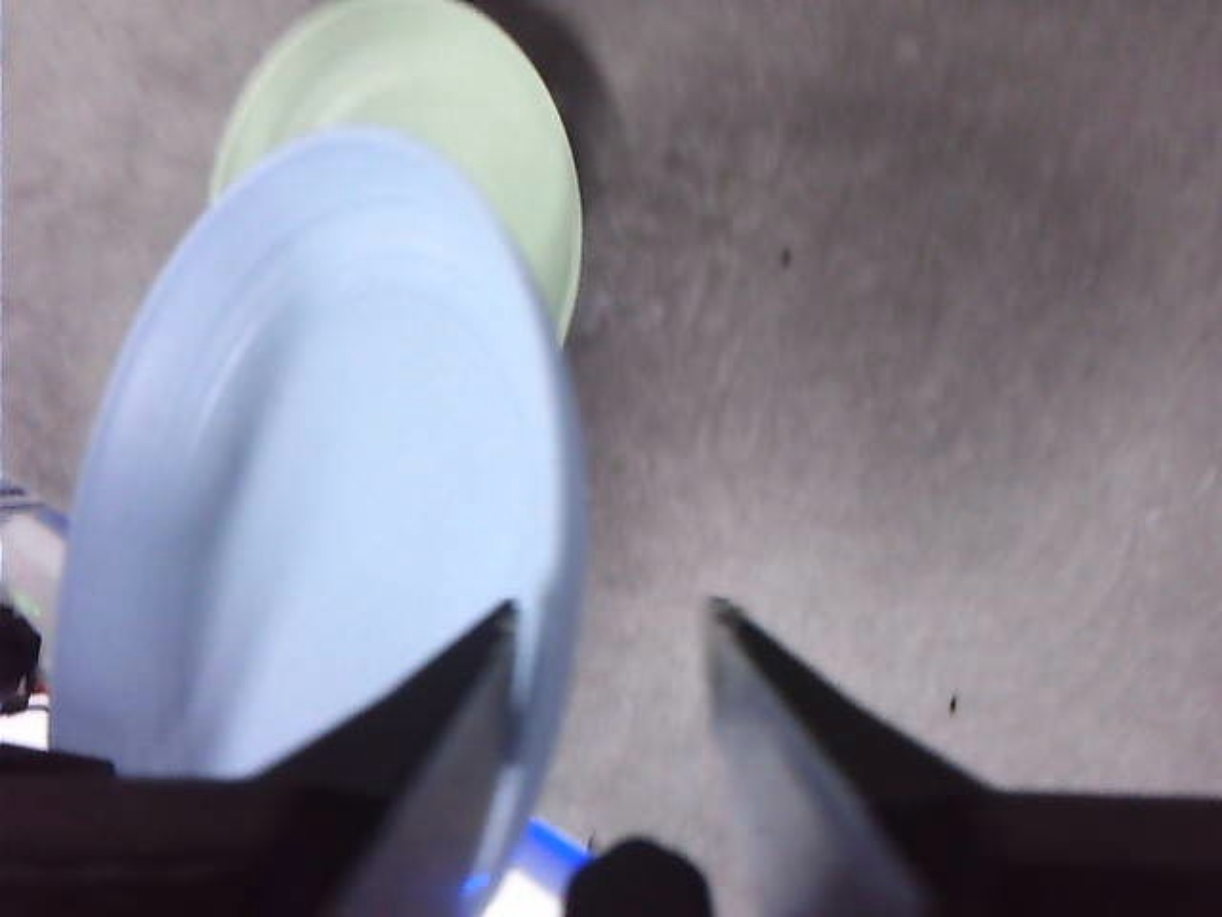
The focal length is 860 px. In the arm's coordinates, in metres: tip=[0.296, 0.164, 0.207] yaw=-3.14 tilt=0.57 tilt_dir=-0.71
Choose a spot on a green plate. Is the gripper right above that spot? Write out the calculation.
Green plate: at (422, 67)
Spot straight below the gripper: (625, 621)
Error right in the picture ≈ -0.183 m
Error up in the picture ≈ 0.188 m
Picture right, in the arm's axes = (cos(yaw), sin(yaw)) = (cos(-3.14), sin(-3.14)) = (-1.000, -0.002)
Picture up, in the arm's axes = (-sin(yaw), cos(yaw)) = (0.002, -1.000)
Move = error right × picture right + error up × picture up = -0.183 × (-1.000, -0.002) + 0.188 × (0.002, -1.000) = (0.183, -0.188) m
Target = tip + move = (0.296, 0.164) + (0.183, -0.188) = (0.479, -0.024) m
Distance to move = √(0.183² + (-0.188)²) = 0.262 m
Lined up (within 0.02 m)? 0.262 ≥ 0.02, so no
